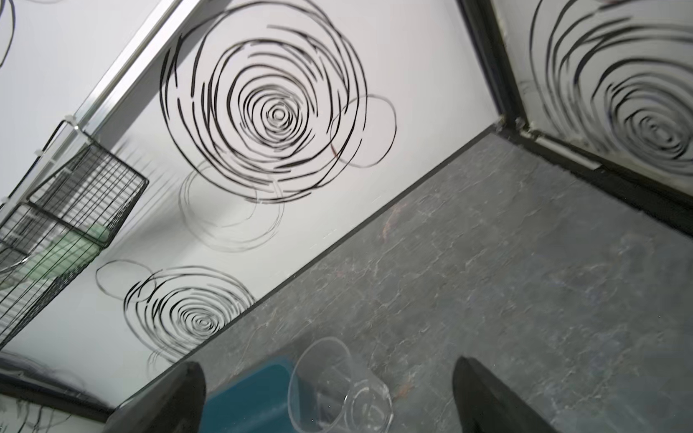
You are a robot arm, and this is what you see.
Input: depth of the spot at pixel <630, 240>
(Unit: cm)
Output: Looks like 28.1cm.
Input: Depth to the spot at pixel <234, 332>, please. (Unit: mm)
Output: 591mm or so.
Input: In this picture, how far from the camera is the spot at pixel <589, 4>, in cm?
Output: It's 28.3cm away.
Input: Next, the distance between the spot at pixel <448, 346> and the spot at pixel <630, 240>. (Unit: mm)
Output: 193mm
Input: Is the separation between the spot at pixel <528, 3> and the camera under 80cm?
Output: Yes.
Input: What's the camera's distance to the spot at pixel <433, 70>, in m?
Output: It's roughly 0.458m from the lens.
